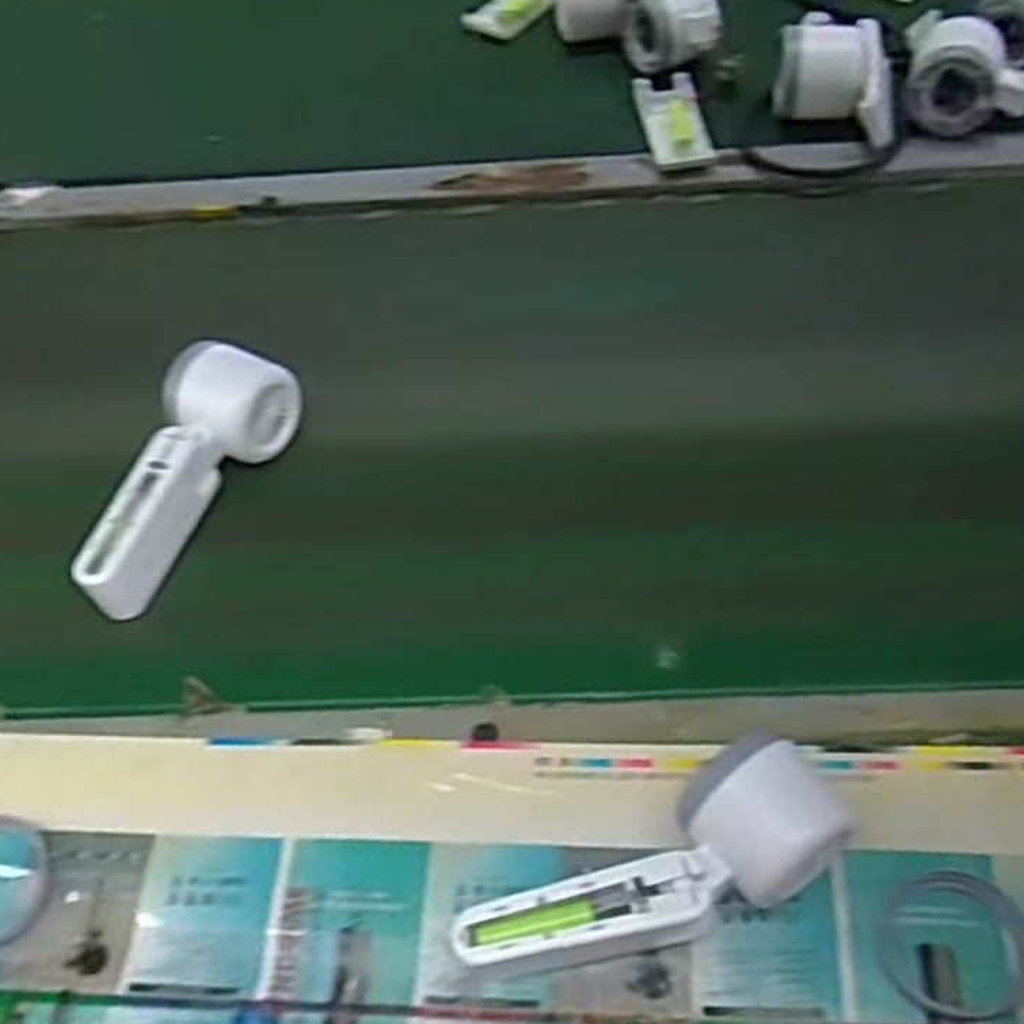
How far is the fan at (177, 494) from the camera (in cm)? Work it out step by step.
Edges: (257, 354), (121, 622)
Physical size ≈ 16.6 cm
Size in the image = sqrt((257 - 121)^2 + (622 - 354)^2) = 301 px
Focal length ≈ 1100 px
Distance = focal length * physical size / size in the image = 1100 * 16.6 / 301 = 60.7 cm
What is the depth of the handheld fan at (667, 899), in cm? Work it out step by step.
Edges: (463, 969), (808, 757)
Physical size ≈ 16.5 cm
Size in the image = sqrt((808 - 463)^2 + (969 - 757)^2) = 405 px
Distance = focal length * physical size / size in the image = 1100 * 16.5 / 405 = 44.8 cm
